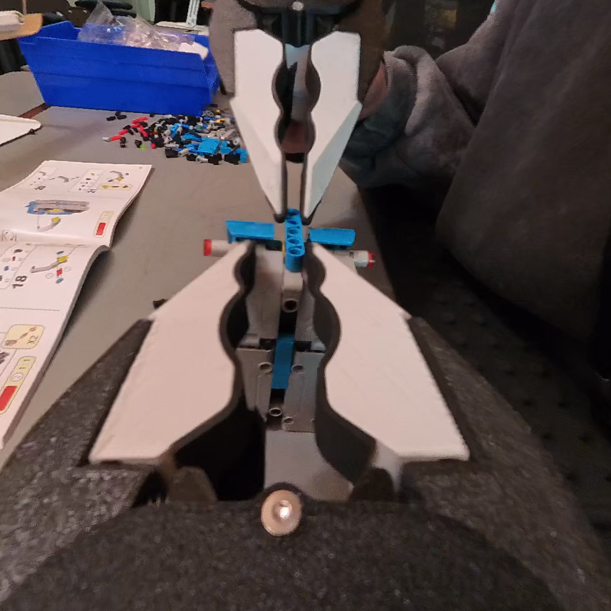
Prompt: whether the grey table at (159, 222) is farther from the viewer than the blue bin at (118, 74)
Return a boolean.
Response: False

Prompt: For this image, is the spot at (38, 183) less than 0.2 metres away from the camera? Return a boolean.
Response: False

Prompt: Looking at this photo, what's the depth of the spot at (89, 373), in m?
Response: That's 0.077 metres.

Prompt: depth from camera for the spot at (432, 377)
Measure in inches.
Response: 3.2 inches from the camera.

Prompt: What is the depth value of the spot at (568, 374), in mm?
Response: Around 266 millimetres.

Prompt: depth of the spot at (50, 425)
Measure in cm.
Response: 6.7 centimetres from the camera.

